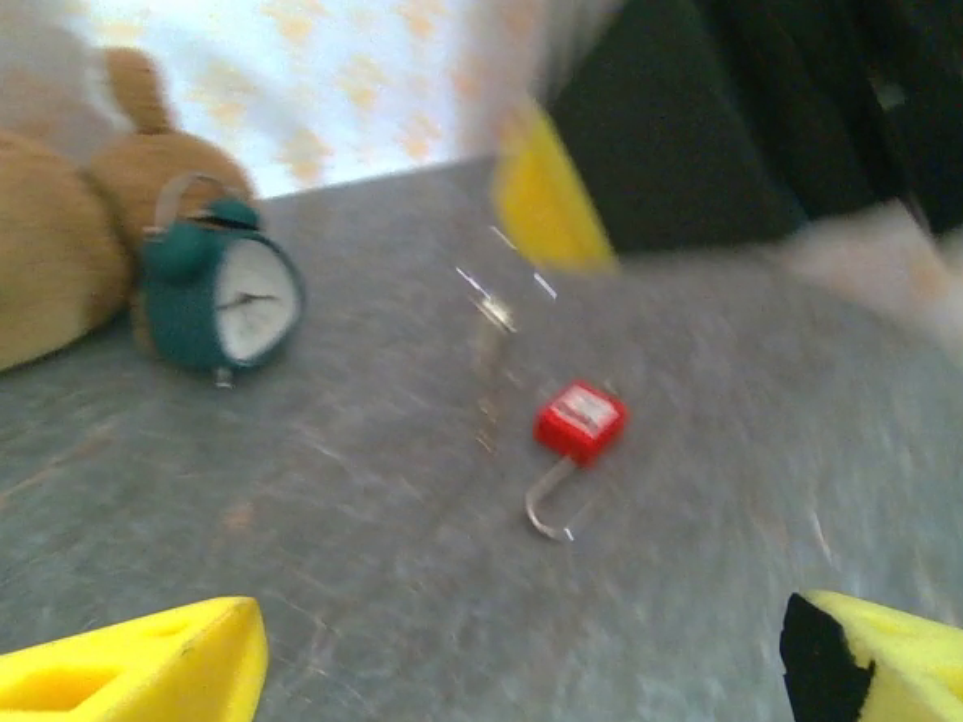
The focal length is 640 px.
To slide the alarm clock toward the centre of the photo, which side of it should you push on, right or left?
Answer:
left
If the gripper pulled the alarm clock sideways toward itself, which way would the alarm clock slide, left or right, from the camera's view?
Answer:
right
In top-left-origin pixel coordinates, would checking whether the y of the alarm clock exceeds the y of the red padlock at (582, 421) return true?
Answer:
no
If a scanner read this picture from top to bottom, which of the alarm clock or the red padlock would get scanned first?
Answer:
the alarm clock
